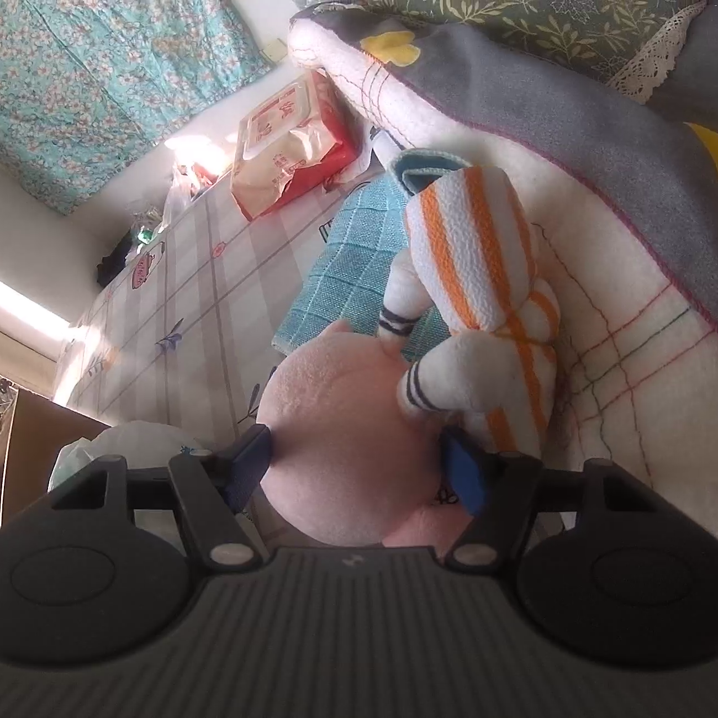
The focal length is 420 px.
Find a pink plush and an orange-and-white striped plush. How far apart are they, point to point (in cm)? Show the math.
Pink plush: at (354, 474), depth ≈ 13.1 cm
Orange-and-white striped plush: at (468, 260), depth ≈ 12.3 cm
Difference in the image plane ≈ 7.7 cm
Depth difference = 13.1 − 12.3 = 0.8 cm
Distance = √(difference in the image plane² + depth difference²) = √(7.7² + 0.8²) = 7.7 cm
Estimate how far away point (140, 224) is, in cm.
164.9
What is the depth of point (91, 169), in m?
1.467
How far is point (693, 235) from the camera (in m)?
0.096
